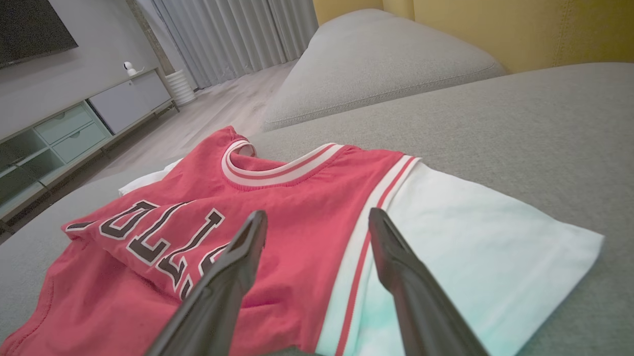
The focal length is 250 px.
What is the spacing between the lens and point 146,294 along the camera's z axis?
0.556 feet

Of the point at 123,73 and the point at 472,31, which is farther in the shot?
the point at 123,73

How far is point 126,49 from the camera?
2.673 meters

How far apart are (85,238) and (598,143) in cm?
42.2

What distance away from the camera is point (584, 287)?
4.59 inches

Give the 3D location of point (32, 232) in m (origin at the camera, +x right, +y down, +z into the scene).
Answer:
(-0.468, 0.087, 0.384)

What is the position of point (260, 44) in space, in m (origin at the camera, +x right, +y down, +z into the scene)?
(-0.742, -1.748, 3.433)

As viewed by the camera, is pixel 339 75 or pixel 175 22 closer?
pixel 339 75

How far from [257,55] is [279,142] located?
361.5 cm

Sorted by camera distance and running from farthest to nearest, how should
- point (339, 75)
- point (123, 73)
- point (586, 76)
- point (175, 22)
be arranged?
point (175, 22), point (123, 73), point (339, 75), point (586, 76)

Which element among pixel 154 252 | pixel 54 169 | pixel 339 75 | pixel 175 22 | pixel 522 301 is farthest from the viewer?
pixel 175 22

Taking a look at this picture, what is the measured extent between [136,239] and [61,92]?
2718 mm

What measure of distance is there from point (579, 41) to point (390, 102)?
348 mm

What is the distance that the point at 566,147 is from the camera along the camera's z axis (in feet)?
0.636

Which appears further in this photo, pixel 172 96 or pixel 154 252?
pixel 172 96

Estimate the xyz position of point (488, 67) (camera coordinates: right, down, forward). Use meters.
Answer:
(0.347, -0.223, 0.522)

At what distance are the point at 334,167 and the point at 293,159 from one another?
0.071 metres

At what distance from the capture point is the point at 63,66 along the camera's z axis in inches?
79.96

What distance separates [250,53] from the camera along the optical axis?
11.509 ft

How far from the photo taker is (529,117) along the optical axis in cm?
24.1

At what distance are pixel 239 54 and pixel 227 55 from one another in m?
0.165

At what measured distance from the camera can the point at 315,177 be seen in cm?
23.2

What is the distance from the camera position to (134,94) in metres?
2.329
